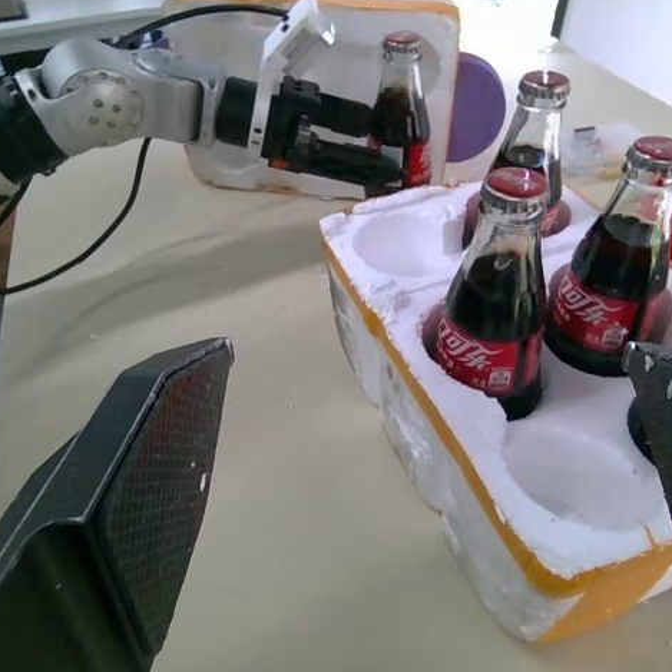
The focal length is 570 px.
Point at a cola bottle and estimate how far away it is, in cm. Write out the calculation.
Location: (489, 338)
Opposite edges: (488, 395), (499, 170)
Size in the image = sqrt((499 - 488)^2 + (395 - 170)^2) = 225 px
Real size: about 10.6 cm
Depth = focal length * real size / size in the image = 570 * 10.6 / 225 = 26.9 cm
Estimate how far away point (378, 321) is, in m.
0.30
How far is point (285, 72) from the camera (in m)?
0.39
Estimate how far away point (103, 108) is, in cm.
36.1
